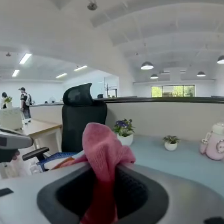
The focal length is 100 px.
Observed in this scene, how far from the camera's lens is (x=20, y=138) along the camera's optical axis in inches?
6.22

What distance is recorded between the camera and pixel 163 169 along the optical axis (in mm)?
326

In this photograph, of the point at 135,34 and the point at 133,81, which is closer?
the point at 135,34

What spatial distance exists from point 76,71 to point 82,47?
244.9 cm

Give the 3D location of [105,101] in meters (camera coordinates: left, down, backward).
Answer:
(0.048, -0.085, -0.769)

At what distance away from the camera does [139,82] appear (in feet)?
18.73

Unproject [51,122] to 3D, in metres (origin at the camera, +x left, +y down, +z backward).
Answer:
(0.827, 0.138, -1.209)

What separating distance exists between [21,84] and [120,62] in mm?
4978

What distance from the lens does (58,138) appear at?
3.539 ft

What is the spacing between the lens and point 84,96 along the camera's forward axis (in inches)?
28.06

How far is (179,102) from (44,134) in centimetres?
121.8

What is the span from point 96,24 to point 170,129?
3.87 metres

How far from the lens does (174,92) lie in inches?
192.05

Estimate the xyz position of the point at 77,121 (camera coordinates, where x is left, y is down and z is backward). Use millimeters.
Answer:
(285, 79, -786)

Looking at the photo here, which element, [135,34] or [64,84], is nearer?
[135,34]

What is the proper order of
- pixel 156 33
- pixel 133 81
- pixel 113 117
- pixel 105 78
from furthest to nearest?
pixel 133 81
pixel 105 78
pixel 156 33
pixel 113 117

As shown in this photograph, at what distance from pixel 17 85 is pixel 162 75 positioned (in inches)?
298.37

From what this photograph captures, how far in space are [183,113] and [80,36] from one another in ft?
11.11

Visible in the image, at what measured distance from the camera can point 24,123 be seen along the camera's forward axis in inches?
44.32

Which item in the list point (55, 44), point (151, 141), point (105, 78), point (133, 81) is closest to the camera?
point (151, 141)

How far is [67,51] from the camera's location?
7.555 feet

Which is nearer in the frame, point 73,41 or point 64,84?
point 73,41

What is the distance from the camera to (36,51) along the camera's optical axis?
1618mm
